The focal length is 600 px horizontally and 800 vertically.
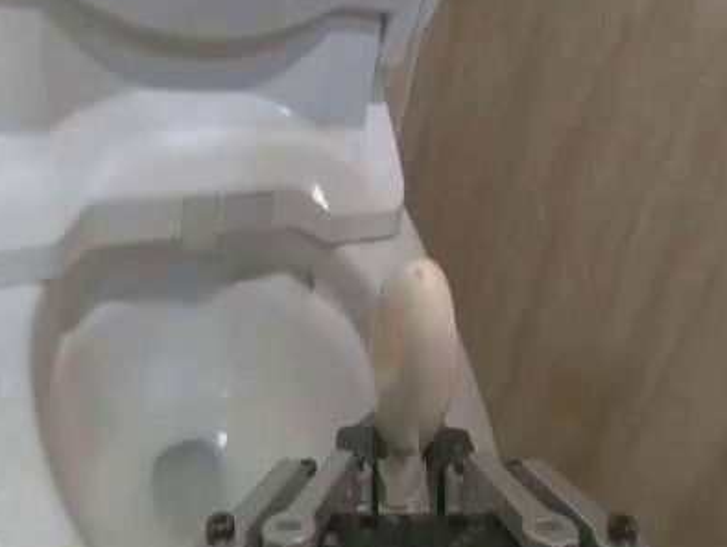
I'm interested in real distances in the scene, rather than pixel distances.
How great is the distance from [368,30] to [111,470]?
1.130 ft

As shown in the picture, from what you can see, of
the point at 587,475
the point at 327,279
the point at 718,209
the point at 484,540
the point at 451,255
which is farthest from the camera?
the point at 451,255

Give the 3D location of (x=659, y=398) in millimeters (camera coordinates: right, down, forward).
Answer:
(352, 111, 704)

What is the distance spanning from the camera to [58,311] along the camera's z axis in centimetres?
44.3

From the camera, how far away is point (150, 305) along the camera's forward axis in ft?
1.709

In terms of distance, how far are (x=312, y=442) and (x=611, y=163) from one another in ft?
1.488

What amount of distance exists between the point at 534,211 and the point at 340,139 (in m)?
0.400

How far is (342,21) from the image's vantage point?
50.8cm

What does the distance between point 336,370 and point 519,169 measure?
1.452ft

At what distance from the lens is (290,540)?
124 mm

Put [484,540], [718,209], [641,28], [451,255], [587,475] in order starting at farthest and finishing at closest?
1. [451,255]
2. [587,475]
3. [641,28]
4. [718,209]
5. [484,540]

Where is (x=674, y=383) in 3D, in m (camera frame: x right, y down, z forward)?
(0.361, 0.095, 0.686)

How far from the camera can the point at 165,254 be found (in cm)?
49.9

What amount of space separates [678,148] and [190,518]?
22.77 inches

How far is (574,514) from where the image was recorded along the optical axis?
138 mm

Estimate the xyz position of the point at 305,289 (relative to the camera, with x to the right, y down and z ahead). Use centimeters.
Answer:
(-5.4, 1.0, 56.6)

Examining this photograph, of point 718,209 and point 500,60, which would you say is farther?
point 500,60

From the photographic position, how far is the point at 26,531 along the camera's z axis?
318 mm

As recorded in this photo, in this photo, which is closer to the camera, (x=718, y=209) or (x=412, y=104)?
(x=718, y=209)

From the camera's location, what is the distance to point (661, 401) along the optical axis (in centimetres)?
70.2

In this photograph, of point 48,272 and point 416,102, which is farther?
point 416,102

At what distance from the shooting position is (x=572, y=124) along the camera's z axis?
30.67 inches

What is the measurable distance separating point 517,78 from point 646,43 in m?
0.208
